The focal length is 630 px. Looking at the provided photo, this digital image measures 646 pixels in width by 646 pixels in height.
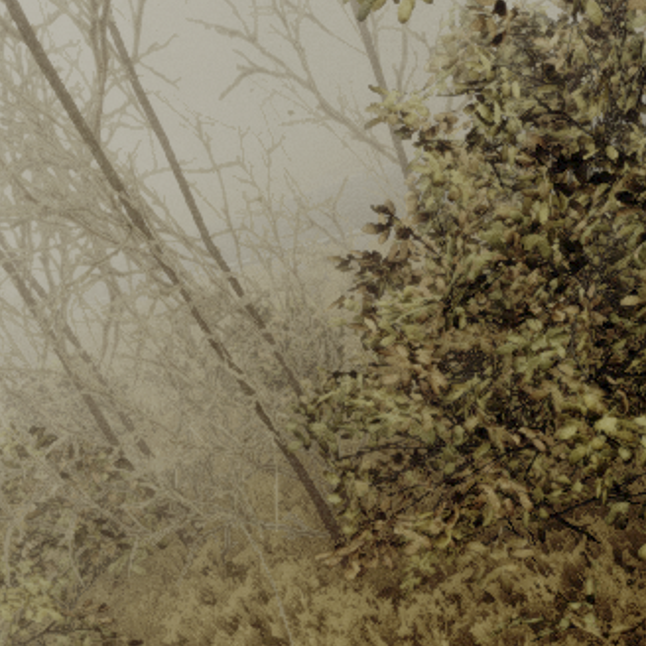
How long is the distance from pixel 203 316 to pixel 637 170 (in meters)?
3.23

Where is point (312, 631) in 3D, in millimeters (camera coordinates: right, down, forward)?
(-134, 3136, 6386)

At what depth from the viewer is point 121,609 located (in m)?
7.90

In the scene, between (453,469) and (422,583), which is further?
(422,583)

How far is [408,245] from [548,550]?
347cm

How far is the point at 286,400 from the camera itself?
952 cm

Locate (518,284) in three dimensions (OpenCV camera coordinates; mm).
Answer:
(1279, -256, 4273)

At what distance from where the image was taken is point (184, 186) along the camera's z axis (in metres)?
6.16

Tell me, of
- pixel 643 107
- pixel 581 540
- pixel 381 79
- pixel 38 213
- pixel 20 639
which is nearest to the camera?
pixel 38 213

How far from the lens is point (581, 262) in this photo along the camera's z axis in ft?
11.5

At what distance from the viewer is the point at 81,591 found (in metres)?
7.93

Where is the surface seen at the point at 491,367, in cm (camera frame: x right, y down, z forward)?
(136, 36, 529)

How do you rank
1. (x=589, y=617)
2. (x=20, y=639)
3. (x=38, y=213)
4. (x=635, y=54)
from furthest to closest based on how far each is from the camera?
(x=20, y=639), (x=589, y=617), (x=635, y=54), (x=38, y=213)

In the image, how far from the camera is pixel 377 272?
18.5 feet

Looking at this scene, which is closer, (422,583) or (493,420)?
(493,420)

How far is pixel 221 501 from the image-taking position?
349 inches

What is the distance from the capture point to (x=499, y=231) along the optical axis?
326cm

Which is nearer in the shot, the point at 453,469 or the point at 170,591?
the point at 453,469

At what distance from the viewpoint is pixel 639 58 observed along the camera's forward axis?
11.9 feet

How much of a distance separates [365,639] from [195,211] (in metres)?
4.59
